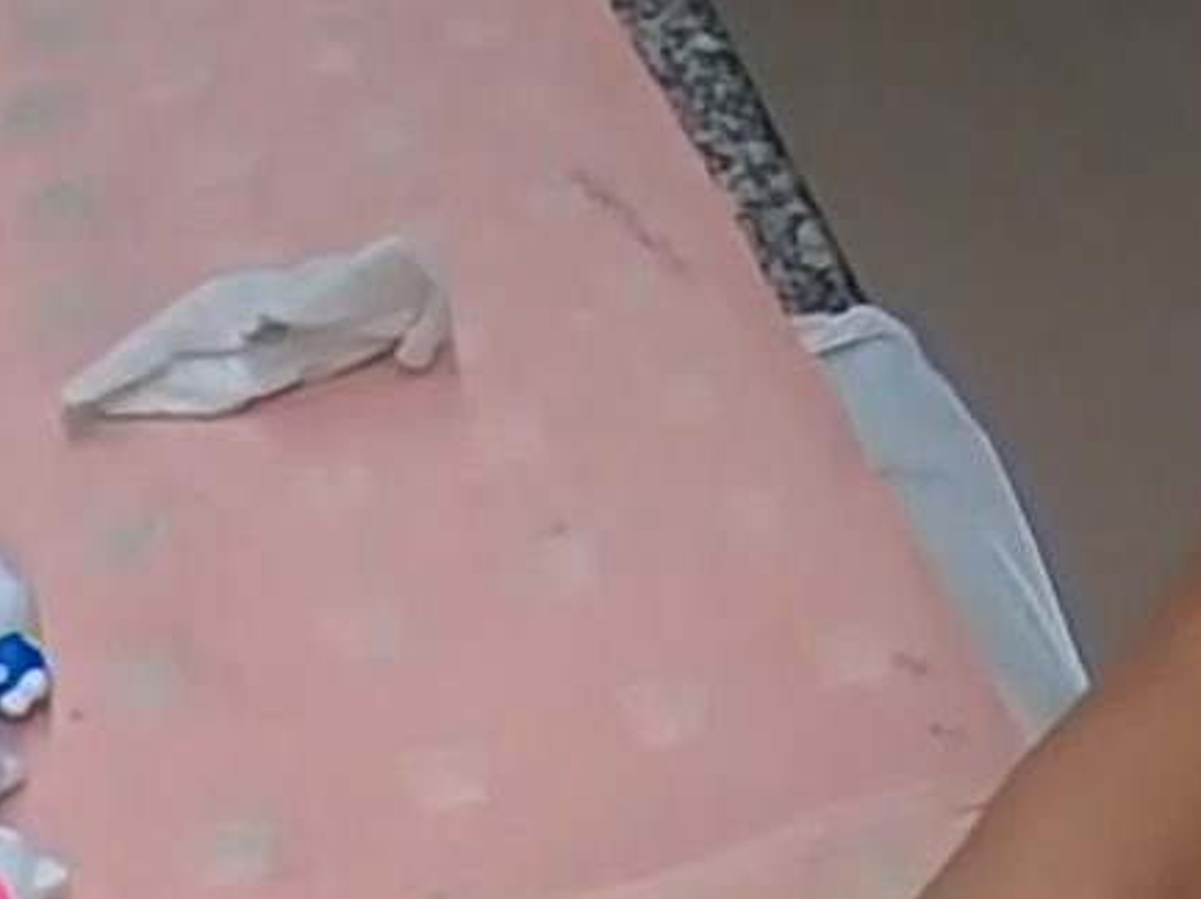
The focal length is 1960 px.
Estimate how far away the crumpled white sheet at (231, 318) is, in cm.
46.9
